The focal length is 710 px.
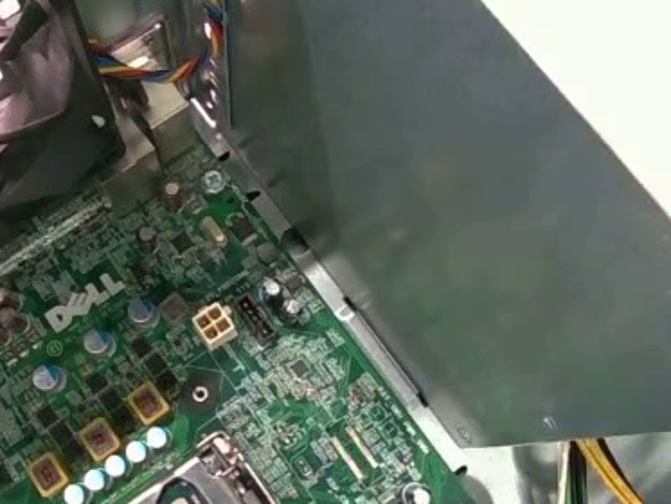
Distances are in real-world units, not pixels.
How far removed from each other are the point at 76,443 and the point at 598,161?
6.74 inches

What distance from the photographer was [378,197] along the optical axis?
170 mm

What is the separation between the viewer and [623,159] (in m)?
0.096

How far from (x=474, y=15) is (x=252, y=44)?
87 millimetres

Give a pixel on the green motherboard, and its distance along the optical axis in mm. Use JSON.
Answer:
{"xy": [9, 499], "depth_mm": 200}

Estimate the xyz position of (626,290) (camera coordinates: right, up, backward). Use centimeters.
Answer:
(4.2, -0.6, -11.0)

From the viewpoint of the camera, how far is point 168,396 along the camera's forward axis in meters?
0.215

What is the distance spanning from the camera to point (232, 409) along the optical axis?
217 millimetres

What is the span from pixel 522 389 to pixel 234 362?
0.309ft

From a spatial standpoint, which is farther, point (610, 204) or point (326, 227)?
point (326, 227)

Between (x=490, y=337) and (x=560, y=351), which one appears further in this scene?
(x=490, y=337)

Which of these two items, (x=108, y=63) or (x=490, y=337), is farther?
(x=108, y=63)

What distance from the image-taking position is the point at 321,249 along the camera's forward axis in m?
0.235

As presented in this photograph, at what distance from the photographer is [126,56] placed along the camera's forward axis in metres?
0.209

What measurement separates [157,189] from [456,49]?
140mm

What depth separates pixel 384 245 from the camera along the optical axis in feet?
0.605

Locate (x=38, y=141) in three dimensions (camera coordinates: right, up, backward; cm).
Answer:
(-7.1, 2.7, -16.5)

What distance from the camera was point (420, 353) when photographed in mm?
211
